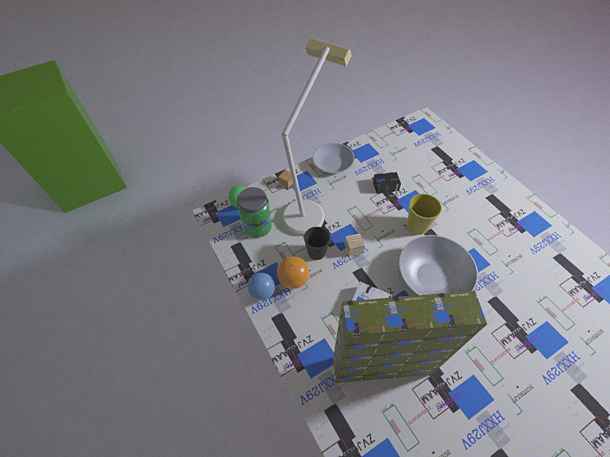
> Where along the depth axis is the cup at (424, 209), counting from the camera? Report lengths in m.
1.028 m
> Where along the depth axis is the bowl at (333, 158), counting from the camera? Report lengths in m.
1.194 m
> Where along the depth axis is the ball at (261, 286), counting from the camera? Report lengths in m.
0.880 m
